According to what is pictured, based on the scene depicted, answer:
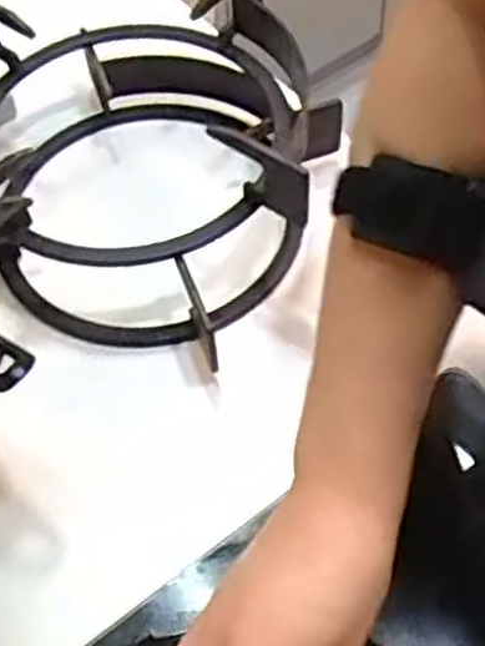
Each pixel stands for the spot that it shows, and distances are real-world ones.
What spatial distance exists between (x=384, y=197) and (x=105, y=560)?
0.760ft

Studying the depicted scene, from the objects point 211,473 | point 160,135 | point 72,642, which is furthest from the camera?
point 160,135

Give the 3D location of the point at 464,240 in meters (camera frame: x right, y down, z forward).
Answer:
(0.085, -0.032, 0.345)

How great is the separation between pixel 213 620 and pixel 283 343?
0.638 feet

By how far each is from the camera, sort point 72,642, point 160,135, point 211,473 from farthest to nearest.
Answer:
point 160,135 > point 211,473 > point 72,642

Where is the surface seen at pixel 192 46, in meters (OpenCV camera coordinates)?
(-0.033, -0.184, 0.609)

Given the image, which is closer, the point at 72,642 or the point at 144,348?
the point at 72,642

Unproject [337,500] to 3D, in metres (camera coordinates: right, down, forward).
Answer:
(0.038, 0.072, 0.363)

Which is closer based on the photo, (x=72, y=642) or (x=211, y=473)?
(x=72, y=642)

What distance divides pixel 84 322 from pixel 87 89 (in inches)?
8.66

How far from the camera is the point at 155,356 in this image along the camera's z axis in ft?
1.73

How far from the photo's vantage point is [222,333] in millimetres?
531

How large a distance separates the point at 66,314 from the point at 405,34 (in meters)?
0.28

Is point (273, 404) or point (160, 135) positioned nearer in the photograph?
point (273, 404)

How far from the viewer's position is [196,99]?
0.64m

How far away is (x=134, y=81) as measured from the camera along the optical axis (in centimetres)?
63.1

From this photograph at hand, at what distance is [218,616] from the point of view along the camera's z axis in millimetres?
367

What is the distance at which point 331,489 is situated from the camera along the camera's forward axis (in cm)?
36.4

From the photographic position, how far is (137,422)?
0.51 m

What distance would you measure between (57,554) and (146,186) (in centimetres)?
26.6

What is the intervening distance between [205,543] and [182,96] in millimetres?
329

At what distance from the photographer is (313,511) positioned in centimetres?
36.6

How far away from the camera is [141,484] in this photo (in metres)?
0.48
